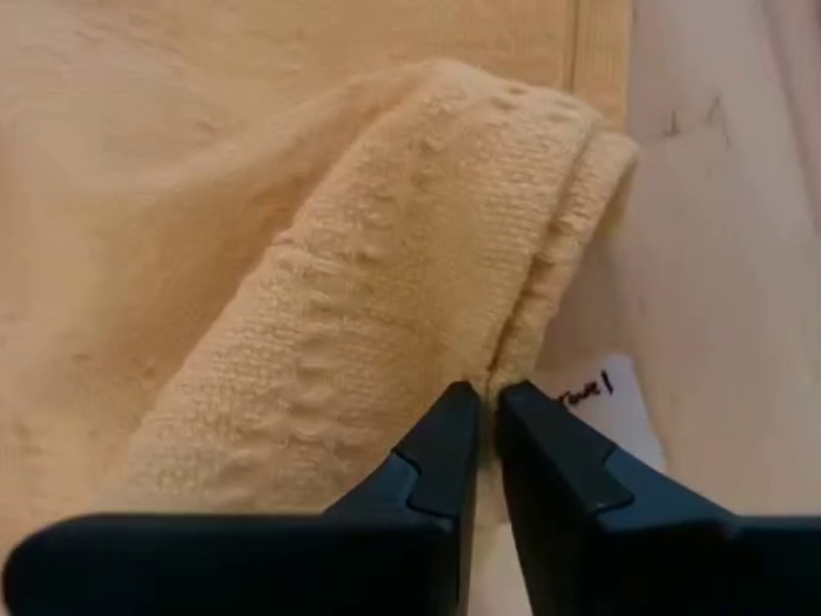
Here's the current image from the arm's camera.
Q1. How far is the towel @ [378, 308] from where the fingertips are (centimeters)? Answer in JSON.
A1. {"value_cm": 2.9}

